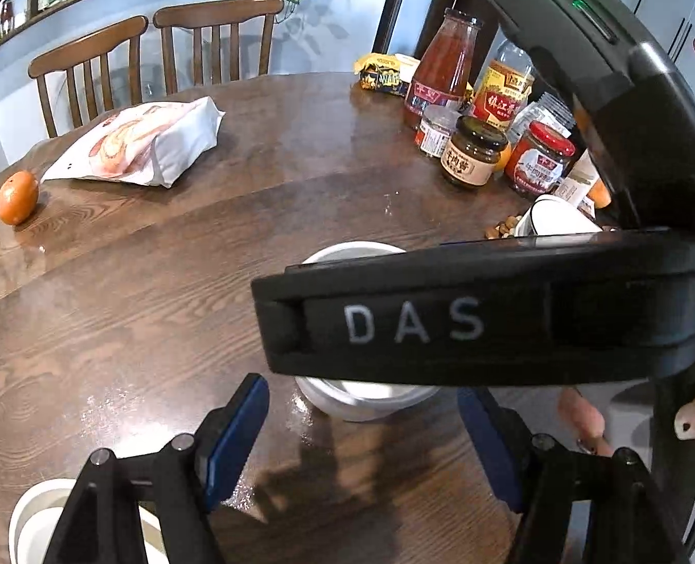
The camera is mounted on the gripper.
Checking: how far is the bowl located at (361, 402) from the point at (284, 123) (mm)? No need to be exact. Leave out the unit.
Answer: 348
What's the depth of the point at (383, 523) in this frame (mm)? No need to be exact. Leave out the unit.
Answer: 130
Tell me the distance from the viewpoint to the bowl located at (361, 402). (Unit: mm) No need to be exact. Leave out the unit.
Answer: 113
